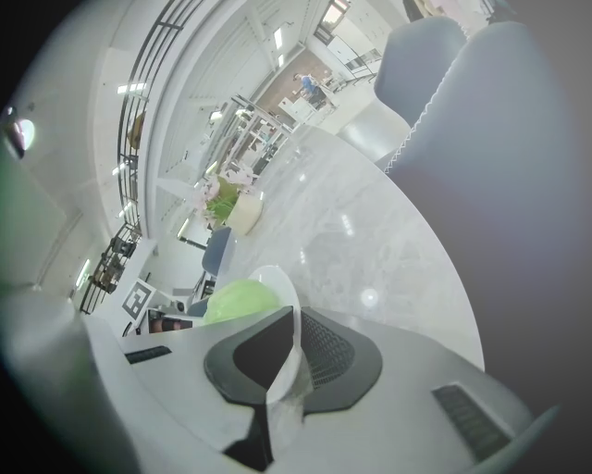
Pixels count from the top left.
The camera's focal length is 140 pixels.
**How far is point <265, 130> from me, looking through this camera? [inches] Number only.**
80.8

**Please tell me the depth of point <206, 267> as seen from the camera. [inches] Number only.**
27.1

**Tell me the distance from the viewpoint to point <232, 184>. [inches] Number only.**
13.6

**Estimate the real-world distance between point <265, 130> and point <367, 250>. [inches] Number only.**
111.0

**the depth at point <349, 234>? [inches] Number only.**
5.2

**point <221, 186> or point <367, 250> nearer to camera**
point <367, 250>

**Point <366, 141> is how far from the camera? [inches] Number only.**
51.4

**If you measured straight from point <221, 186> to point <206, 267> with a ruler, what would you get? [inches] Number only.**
21.6

